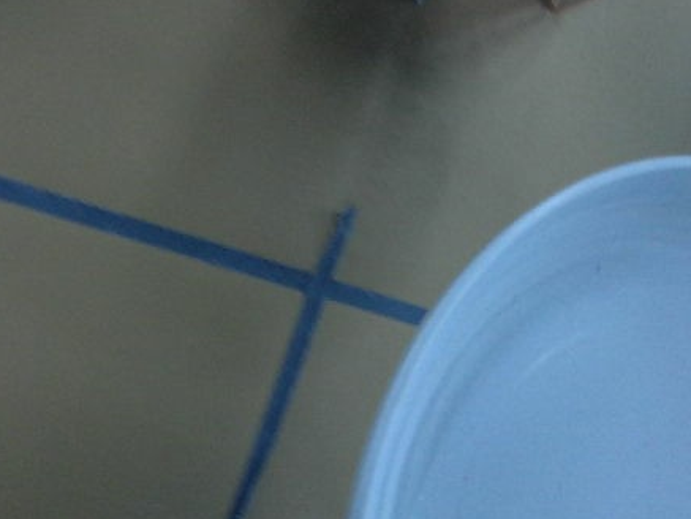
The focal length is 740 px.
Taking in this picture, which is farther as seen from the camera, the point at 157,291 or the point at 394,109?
the point at 394,109

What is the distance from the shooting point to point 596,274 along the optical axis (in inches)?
7.86

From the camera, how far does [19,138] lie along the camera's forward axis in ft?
1.008

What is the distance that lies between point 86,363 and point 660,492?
0.227 m

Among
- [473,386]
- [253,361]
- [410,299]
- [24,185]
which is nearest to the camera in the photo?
[473,386]

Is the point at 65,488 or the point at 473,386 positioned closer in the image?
the point at 473,386

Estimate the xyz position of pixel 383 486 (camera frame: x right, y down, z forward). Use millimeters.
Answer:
(8, 51, 168)

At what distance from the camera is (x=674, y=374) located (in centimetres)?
21.5

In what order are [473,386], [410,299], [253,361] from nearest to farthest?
[473,386] → [253,361] → [410,299]

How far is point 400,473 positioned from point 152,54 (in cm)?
22.9

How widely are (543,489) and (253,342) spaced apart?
0.553ft

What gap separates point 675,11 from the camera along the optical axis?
40.7 centimetres

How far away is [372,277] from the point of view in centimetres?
35.8

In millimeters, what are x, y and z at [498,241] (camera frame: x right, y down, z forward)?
(35, -4, 173)

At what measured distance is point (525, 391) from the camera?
0.200 metres

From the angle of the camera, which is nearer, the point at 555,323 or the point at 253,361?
the point at 555,323

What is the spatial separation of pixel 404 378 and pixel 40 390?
0.678 ft

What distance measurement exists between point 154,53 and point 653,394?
242mm

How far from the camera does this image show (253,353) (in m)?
0.341

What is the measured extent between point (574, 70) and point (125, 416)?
0.925 ft

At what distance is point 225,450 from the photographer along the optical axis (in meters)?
0.338

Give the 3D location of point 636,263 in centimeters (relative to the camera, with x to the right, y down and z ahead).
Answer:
(7.7, 0.1, 20.3)

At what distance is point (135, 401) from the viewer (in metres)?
0.325
